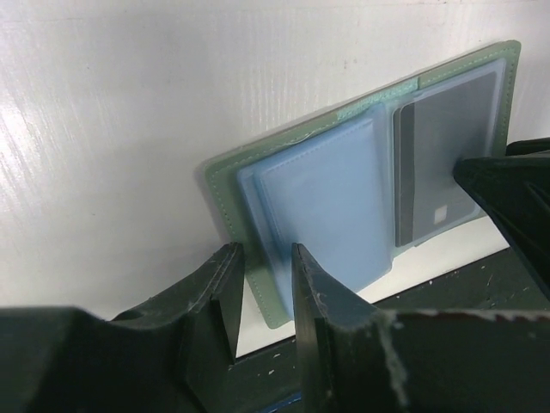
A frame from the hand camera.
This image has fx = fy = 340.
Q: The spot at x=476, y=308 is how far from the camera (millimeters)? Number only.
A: 290
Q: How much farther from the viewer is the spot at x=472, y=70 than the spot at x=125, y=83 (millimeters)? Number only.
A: 55
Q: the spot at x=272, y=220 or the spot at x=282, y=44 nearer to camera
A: spot at x=282, y=44
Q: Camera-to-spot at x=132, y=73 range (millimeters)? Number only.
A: 102
